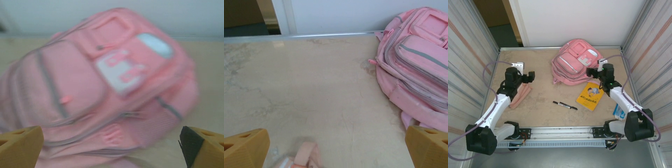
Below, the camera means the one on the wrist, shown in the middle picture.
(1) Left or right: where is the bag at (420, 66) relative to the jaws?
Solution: right
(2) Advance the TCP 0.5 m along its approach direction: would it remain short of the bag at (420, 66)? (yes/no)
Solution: no
